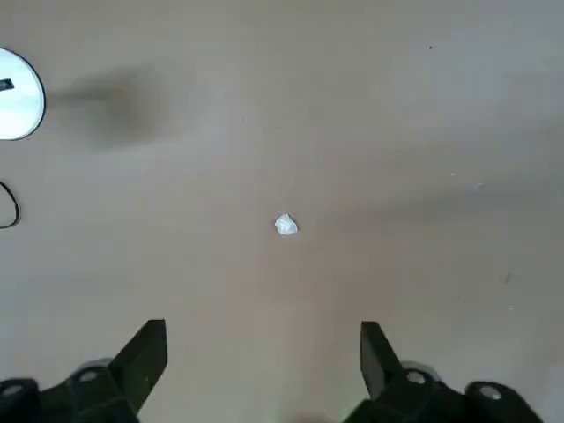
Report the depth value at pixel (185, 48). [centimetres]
51.6

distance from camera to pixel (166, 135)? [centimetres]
54.8

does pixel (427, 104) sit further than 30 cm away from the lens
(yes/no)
yes

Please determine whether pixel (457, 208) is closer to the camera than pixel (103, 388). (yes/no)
no

